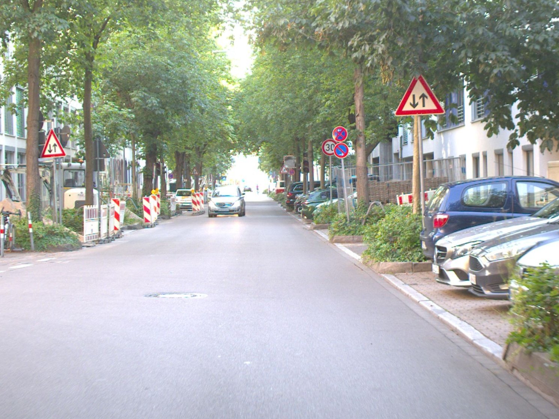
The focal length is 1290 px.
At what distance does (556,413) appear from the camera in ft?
28.6

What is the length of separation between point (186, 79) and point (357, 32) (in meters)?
35.4

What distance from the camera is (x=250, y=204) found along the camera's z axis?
67586 millimetres

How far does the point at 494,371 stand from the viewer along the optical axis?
10.6 meters

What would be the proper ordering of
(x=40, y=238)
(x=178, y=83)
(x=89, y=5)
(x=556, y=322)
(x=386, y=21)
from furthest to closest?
(x=178, y=83)
(x=40, y=238)
(x=89, y=5)
(x=386, y=21)
(x=556, y=322)

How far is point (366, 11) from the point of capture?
21.2 metres

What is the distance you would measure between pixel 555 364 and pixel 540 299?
113cm

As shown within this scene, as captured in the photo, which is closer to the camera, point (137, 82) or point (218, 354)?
point (218, 354)

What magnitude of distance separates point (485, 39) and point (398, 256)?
3.86m

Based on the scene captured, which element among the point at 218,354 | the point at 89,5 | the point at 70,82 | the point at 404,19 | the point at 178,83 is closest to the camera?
the point at 218,354

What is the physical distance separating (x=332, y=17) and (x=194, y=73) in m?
34.6

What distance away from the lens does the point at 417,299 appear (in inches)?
675

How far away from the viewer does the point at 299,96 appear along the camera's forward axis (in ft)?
179

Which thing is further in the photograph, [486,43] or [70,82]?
[70,82]

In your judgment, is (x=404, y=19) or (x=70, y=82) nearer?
(x=404, y=19)

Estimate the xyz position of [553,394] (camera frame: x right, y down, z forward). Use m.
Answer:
(1.95, 1.31, 9.18)

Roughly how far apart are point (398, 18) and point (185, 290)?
5.97 metres

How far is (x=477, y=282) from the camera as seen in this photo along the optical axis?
587 inches

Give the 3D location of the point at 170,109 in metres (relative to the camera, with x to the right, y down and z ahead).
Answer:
(-4.80, -4.34, 56.52)

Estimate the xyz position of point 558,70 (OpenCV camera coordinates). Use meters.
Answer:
(4.67, -2.32, 21.57)

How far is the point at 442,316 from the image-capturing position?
15.0 meters

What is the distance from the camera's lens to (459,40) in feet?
69.9

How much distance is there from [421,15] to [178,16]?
64.3 feet
